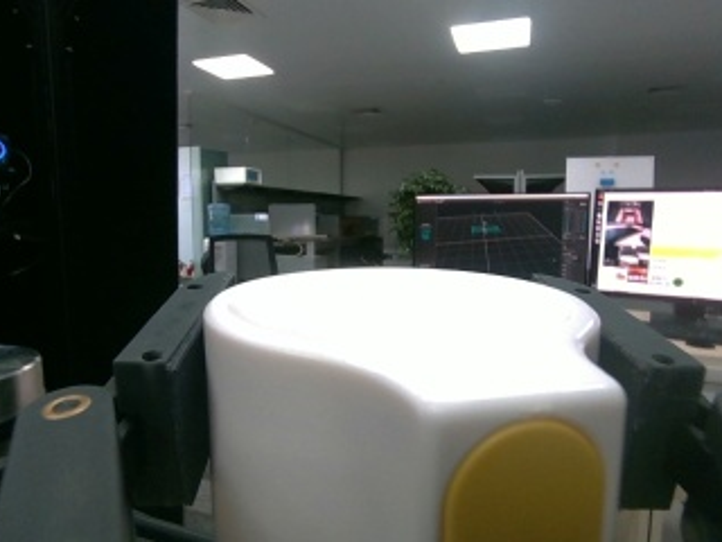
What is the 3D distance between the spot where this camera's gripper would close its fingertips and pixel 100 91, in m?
1.351

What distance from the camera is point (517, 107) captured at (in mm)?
4448

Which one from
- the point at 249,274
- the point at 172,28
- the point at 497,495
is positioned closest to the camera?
the point at 497,495

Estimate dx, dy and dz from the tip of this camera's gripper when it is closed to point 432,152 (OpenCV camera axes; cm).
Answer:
(67.9, -115.7, 470.3)

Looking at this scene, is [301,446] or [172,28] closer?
[301,446]

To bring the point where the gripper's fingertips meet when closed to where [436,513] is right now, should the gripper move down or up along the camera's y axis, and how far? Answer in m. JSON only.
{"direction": "down", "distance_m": 0.021}

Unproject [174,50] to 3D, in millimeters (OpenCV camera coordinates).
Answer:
(-449, -530, 1157)

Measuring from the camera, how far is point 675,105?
4147 millimetres

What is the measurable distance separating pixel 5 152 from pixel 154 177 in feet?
1.140

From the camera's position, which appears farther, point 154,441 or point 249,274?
point 249,274

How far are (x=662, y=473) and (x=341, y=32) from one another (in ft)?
11.295

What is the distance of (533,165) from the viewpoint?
4586 millimetres

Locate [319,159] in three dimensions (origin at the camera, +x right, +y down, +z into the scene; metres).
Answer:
(-0.433, -1.139, 5.005)

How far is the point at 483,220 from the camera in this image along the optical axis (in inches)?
73.05

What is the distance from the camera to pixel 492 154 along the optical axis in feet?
15.310

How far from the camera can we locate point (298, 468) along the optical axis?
67mm

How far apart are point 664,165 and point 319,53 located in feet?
9.963

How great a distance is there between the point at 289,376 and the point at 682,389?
60mm

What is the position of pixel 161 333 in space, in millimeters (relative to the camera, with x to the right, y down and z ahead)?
(-35, 11, 84)

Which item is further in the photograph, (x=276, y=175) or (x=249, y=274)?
(x=276, y=175)

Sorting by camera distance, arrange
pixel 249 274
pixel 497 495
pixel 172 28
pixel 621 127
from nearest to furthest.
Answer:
pixel 497 495, pixel 172 28, pixel 249 274, pixel 621 127

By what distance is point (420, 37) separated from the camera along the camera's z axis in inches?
127.33

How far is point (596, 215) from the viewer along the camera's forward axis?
1.735 metres

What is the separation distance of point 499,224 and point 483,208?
0.270 feet

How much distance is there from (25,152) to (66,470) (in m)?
1.426

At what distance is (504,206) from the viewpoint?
183.4 cm

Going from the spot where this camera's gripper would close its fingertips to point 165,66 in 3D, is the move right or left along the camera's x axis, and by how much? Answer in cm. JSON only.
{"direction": "left", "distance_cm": 47.5}
